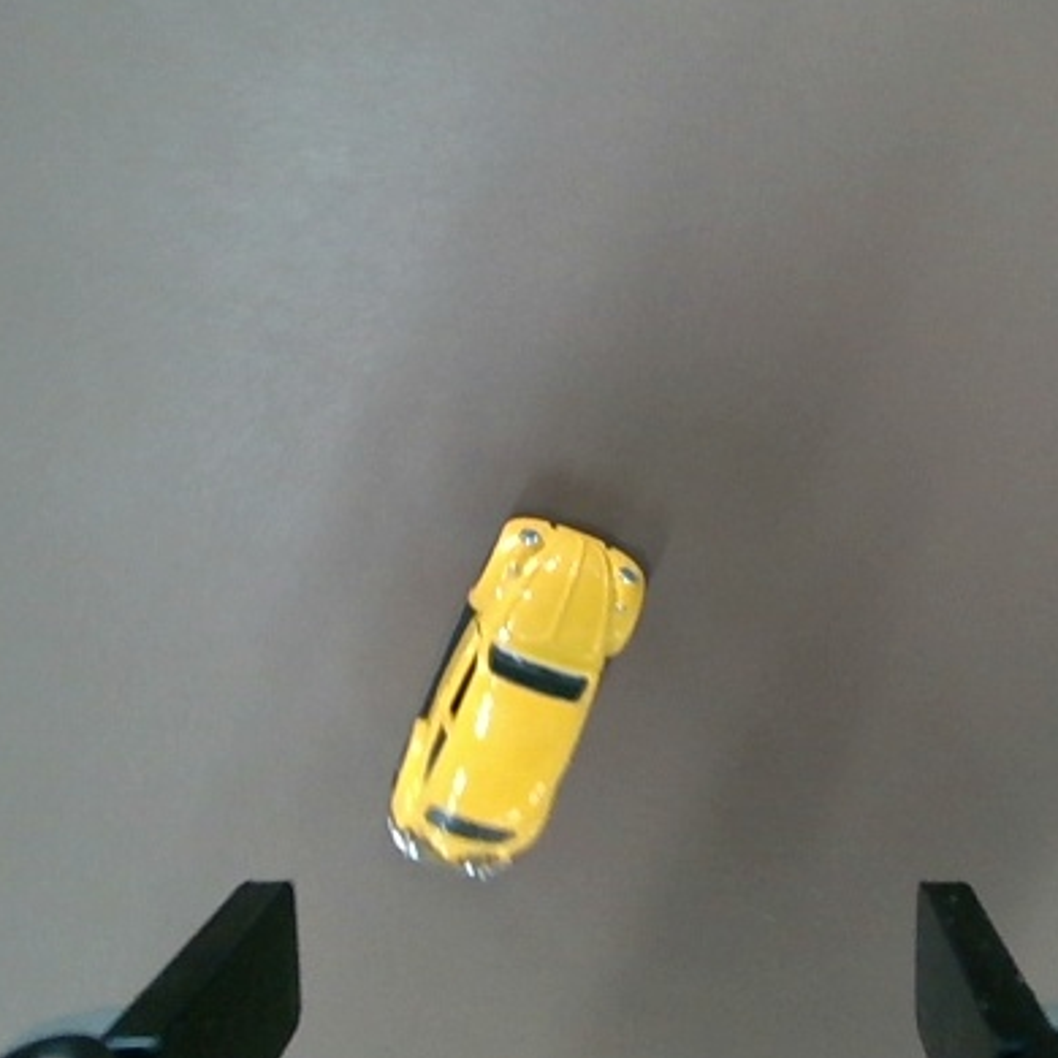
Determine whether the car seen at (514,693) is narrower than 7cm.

Yes.

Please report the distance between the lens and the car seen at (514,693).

Approx. 29.8cm.

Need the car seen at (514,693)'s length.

Approx. 11.0cm.

